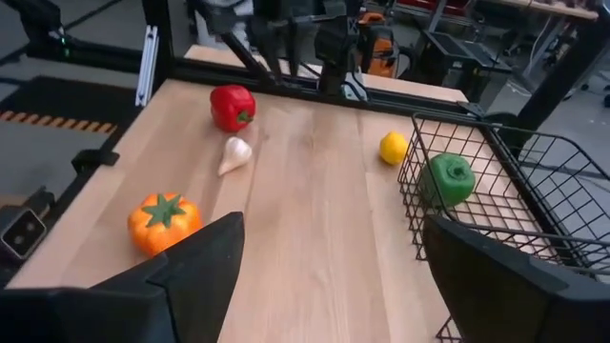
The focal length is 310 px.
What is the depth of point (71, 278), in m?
0.340
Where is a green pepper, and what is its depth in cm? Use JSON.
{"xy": [448, 166], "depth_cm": 47.7}
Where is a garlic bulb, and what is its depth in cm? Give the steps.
Pixel: (238, 151)
Opposite edges: (223, 155), (247, 161)
Apparent span = √((247 − 223)² + (161 − 155)²) = 25 px
Real span ≈ 3.8 cm
Depth = focal length × real span / apparent span = 310 × 3.8 / 25 = 47.1 cm
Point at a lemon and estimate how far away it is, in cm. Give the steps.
Pixel: (395, 144)
Opposite edges: (386, 162), (400, 134)
Apparent span = √((400 − 386)² + (162 − 134)²) = 31 px
Real span ≈ 5.7 cm
Depth = focal length × real span / apparent span = 310 × 5.7 / 31 = 57.0 cm
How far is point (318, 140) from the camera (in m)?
0.595
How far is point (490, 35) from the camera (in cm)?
346.0
